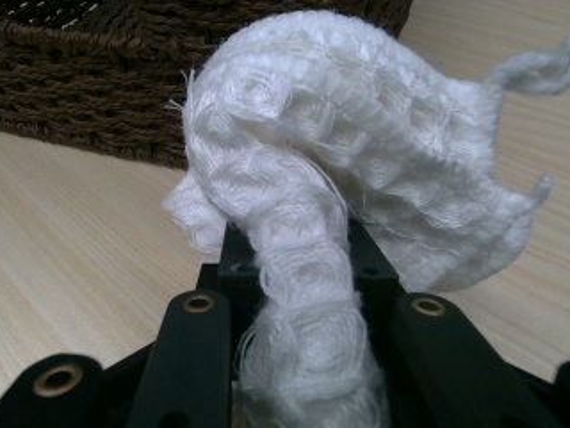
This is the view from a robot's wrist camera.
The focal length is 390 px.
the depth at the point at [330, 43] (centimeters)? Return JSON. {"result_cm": 8.0}
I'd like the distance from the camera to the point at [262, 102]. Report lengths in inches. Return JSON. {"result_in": 3.1}
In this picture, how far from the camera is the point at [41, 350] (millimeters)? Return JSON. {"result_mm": 152}
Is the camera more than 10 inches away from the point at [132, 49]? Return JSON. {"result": false}
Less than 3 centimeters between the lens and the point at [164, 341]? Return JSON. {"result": false}
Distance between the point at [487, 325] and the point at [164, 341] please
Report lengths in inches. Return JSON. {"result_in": 5.7}
